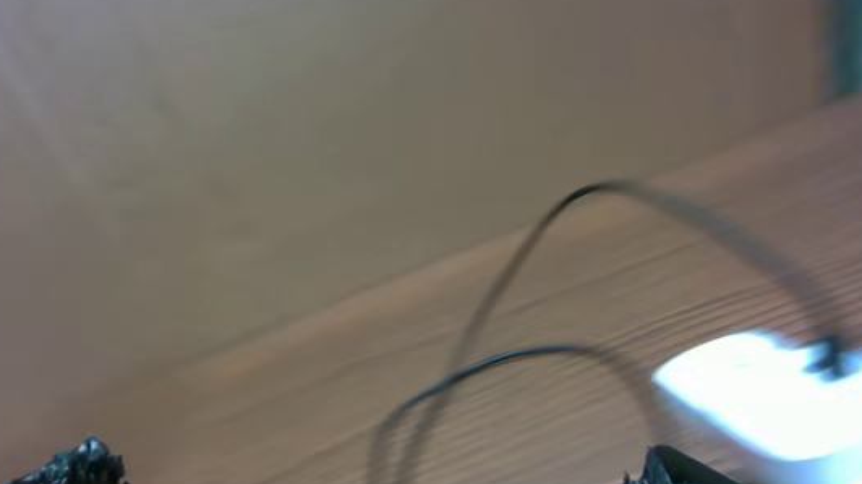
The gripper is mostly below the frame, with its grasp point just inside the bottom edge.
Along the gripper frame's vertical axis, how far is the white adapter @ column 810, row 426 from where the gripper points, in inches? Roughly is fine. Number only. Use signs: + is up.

-3

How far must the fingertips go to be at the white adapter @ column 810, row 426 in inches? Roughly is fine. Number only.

8

